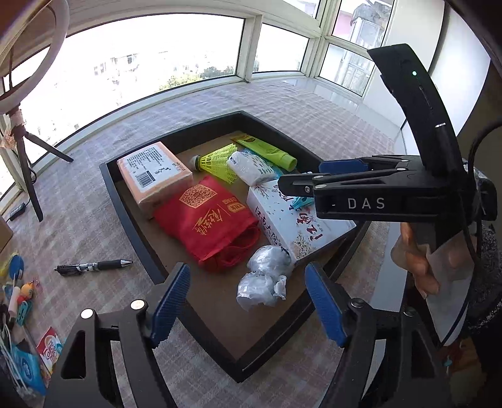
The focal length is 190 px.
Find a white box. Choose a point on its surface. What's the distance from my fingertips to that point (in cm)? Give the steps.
Where the fingertips would meet: pixel (247, 263), depth ≈ 13.1 cm
White box: pixel (292, 229), depth ≈ 23.1 cm
Forward = object depth - fingertip depth = 23.1 - 13.1 = 10.0 cm
Right of the fingertips ≈ 5.5 cm
Down from the fingertips ≈ -1.4 cm
Total distance = √(forward² + right² + down²) = √(10.0² + 5.5² + (-1.4)²) = 11.5 cm
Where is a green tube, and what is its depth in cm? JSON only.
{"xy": [266, 150], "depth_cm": 35.2}
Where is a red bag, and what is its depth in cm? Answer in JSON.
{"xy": [206, 219], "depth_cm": 21.2}
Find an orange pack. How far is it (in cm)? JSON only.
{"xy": [153, 175], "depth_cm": 23.5}
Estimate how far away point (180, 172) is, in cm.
24.4
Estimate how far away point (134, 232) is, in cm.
18.7
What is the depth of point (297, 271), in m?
0.239
